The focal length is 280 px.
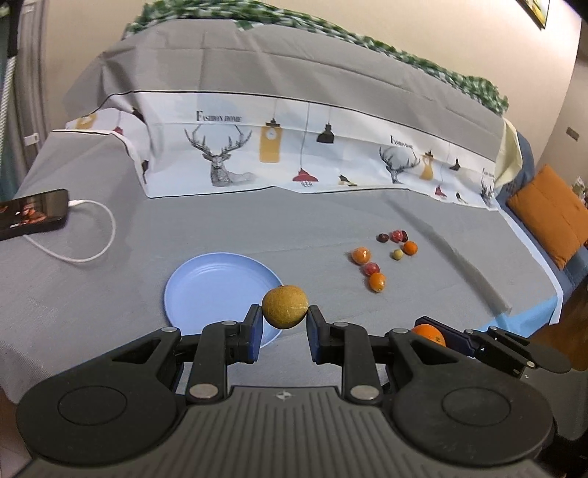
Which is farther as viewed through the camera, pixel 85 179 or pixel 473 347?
pixel 85 179

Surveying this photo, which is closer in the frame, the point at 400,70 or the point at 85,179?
the point at 85,179

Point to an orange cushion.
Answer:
[551, 213]

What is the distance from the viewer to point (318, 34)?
2.045 ft

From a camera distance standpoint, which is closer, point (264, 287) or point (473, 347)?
point (473, 347)

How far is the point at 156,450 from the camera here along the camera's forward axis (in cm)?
3.7

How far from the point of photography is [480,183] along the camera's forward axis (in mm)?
998

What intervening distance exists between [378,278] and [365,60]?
0.650m

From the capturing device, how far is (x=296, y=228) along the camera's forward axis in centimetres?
60.8

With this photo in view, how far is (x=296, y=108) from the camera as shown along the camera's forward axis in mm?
696

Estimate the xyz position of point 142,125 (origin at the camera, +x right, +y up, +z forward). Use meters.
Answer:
(-0.352, 0.292, 0.554)

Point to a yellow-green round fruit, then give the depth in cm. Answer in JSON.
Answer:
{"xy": [285, 306], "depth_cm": 13.8}

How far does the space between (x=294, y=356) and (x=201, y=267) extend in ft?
0.697

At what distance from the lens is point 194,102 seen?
615 millimetres

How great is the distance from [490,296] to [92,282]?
0.812 m

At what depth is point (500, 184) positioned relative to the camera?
1.034 meters

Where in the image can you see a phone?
(33,215)

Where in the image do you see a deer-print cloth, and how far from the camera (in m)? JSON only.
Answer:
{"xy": [294, 154], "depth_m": 0.776}

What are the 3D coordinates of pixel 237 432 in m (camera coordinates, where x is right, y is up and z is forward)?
(-0.010, -0.039, 0.046)

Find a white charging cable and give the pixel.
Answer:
(114, 227)

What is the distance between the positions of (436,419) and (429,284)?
1.970 ft

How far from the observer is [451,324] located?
1.602 ft

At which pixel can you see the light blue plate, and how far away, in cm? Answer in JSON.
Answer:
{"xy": [206, 291], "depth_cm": 42.7}
